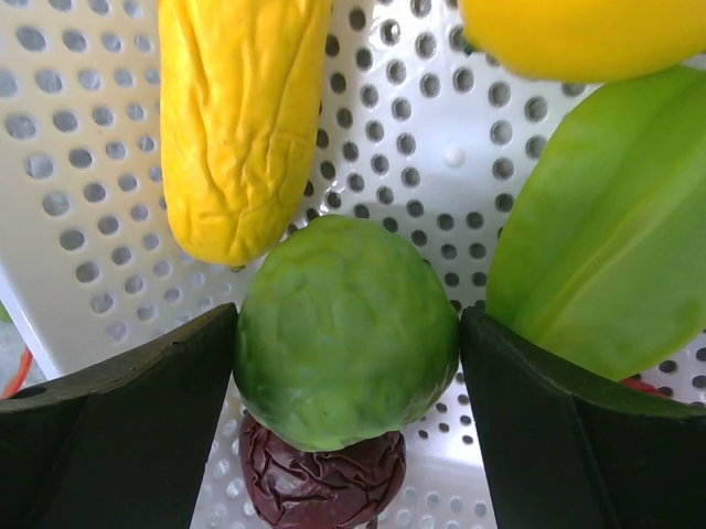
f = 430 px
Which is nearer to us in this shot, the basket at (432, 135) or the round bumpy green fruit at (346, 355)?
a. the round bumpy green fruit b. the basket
a.

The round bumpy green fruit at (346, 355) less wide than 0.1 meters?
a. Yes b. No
a.

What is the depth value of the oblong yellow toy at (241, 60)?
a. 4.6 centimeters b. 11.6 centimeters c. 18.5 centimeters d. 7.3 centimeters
b.

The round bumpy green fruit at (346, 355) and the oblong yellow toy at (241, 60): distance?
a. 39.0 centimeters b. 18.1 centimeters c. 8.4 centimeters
c.

